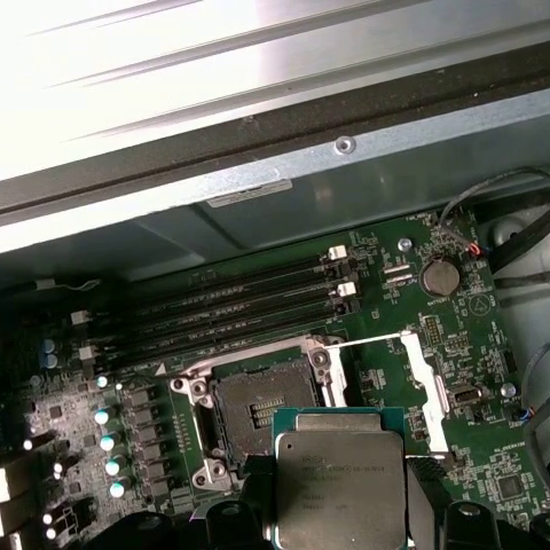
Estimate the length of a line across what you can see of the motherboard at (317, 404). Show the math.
True size ~ 28.3 cm
Opposite edges: (28, 470), (513, 360)
Size in the image = sqrt((513 - 28)**2 + (470 - 360)**2) = 497 px
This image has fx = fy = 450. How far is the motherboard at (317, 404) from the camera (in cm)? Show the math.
Depth = focal length * true size / size in the image = 450 * 28.3 / 497 = 25.6 cm
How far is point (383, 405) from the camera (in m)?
0.26
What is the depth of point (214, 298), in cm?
26.3
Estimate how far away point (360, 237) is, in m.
0.27
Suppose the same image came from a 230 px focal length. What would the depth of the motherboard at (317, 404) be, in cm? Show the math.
Depth = focal length * true size / size in the image = 230 * 28.3 / 497 = 13.1 cm
